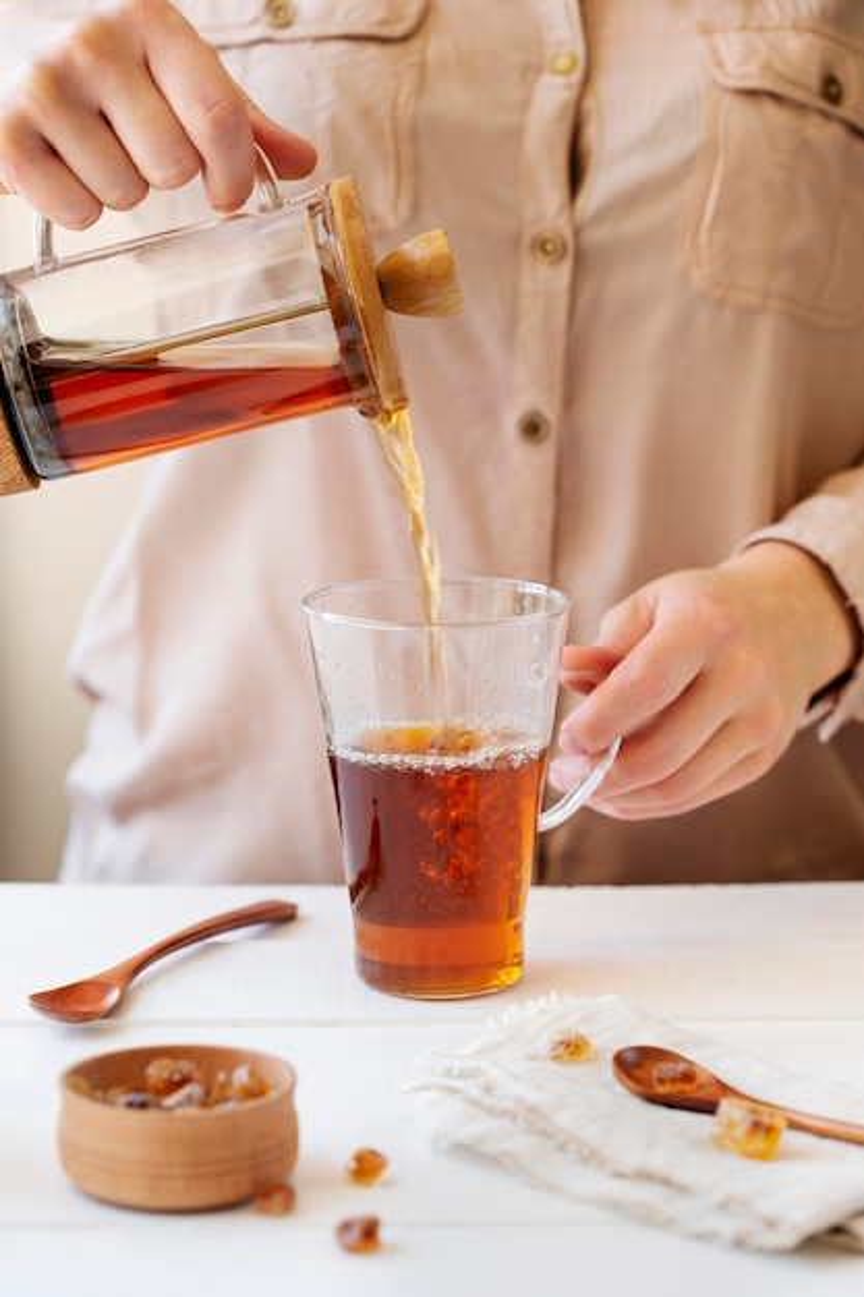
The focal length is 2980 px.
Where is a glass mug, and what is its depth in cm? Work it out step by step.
Location: (440, 769)
Edges: (444, 583), (444, 997)
Apparent size = 997 - 583 = 414 px
Actual size ≈ 13.5 cm
Depth = focal length * actual size / apparent size = 2980 * 13.5 / 414 = 97.2 cm
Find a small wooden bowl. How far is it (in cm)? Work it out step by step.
Location: (179, 1134)
Edges: (59, 1134), (297, 1132)
Apparent size = sqrt((297 - 59)^2 + (1134 - 1132)^2) = 238 px
Actual size ≈ 6.5 cm
Depth = focal length * actual size / apparent size = 2980 * 6.5 / 238 = 81.4 cm
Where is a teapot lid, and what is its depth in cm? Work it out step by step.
Location: (390, 284)
Edges: (351, 177), (407, 402)
Apparent size = sqrt((407 - 351)^2 + (402 - 177)^2) = 232 px
Actual size ≈ 7.3 cm
Depth = focal length * actual size / apparent size = 2980 * 7.3 / 232 = 93.8 cm
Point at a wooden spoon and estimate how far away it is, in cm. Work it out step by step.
Location: (123, 972)
Edges: (42, 1014), (291, 902)
Apparent size = sqrt((291 - 42)^2 + (1014 - 902)^2) = 273 px
Actual size ≈ 8.8 cm
Depth = focal length * actual size / apparent size = 2980 * 8.8 / 273 = 96.1 cm
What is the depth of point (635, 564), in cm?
120.9
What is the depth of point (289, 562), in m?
1.213
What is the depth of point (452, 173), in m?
1.183
